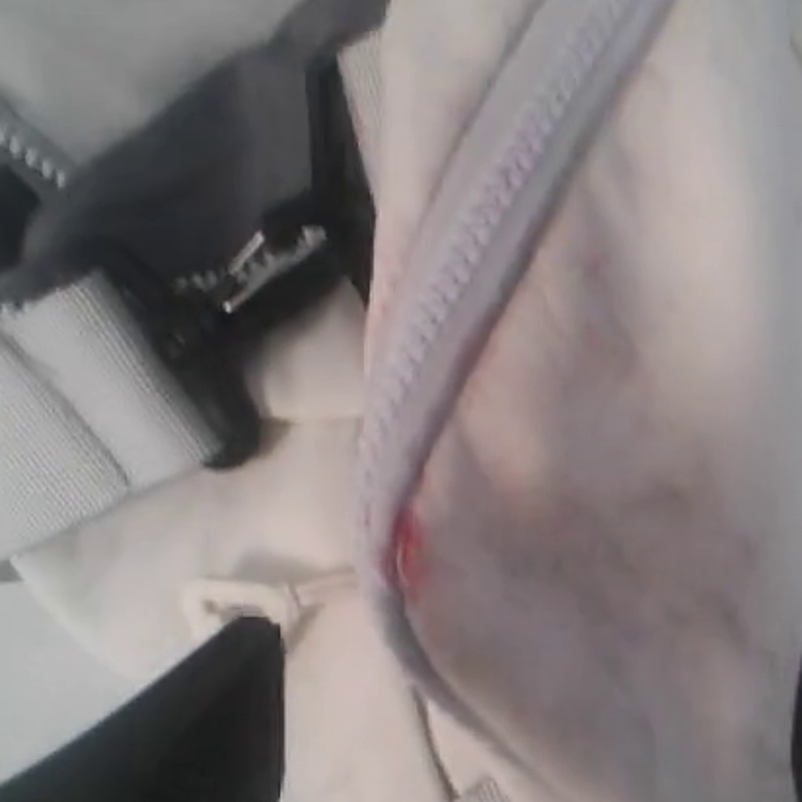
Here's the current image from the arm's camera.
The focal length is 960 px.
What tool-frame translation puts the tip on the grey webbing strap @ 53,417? You'd move 3.7 inches left, 0.3 inches up and 2.9 inches forward.
